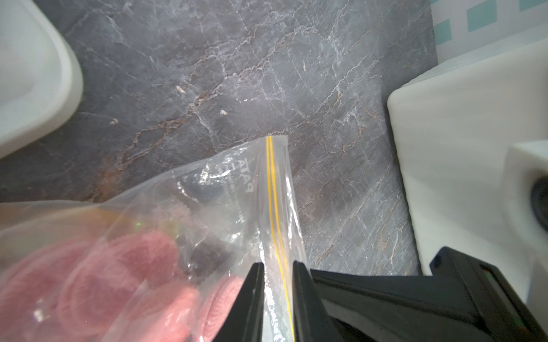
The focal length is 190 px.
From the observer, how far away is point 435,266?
0.389ft

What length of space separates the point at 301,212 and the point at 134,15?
17.4 centimetres

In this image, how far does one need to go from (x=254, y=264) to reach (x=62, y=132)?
11.7 centimetres

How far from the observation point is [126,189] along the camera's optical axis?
11.3cm

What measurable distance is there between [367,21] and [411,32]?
0.311 ft

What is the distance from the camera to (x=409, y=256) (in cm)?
27.8

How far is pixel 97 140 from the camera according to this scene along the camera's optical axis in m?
0.105

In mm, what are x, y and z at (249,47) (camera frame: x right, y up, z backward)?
(-21, 85, -146)

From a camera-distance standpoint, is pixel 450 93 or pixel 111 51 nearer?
pixel 111 51

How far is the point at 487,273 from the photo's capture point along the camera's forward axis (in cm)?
10.1

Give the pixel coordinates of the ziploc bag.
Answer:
[207, 189]

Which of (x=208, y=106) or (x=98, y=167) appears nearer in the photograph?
(x=98, y=167)

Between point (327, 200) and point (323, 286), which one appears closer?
point (323, 286)

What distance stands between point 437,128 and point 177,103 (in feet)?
0.777

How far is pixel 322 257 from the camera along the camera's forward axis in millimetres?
193

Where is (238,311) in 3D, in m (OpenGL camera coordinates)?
(-0.013, -0.046, -0.065)

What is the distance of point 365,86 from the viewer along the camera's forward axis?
0.702ft

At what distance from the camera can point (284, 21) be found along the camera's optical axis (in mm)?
160
